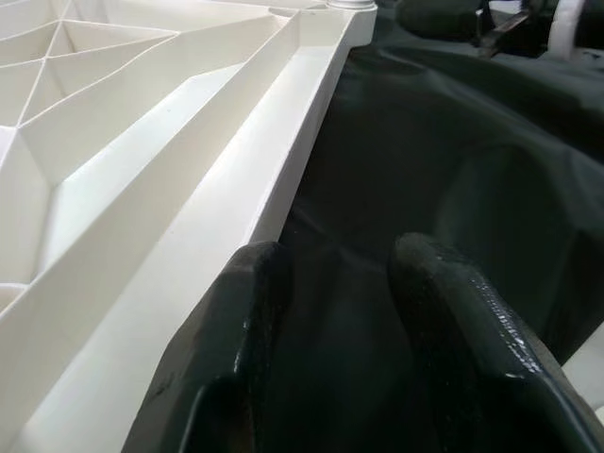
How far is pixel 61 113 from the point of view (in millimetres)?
162

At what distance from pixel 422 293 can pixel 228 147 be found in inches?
5.39

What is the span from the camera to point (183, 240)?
0.15 metres

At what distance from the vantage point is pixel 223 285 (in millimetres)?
69

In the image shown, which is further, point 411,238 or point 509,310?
point 411,238

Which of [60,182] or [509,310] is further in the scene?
[60,182]

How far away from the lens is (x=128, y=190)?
0.13 meters

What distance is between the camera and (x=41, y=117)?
0.491 feet

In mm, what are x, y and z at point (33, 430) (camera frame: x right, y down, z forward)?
(-64, 49, 91)

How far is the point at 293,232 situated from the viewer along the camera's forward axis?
6.08 inches

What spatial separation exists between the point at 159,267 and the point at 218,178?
54mm

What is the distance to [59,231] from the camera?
0.14m

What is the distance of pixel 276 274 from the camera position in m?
0.08

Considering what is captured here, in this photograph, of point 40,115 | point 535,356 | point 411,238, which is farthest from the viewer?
point 40,115

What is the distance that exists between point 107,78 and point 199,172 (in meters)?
0.07

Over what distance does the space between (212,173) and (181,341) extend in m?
0.12

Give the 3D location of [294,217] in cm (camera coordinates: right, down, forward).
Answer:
(-0.5, -0.3, 16.2)

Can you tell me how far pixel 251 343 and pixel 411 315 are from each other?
0.04 m

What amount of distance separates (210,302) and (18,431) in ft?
0.21

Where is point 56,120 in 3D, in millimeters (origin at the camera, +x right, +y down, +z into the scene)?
(-103, -43, 158)

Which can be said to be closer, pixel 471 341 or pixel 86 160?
pixel 471 341

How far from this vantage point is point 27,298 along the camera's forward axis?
0.09m

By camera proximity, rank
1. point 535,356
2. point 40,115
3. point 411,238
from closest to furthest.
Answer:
1. point 535,356
2. point 411,238
3. point 40,115
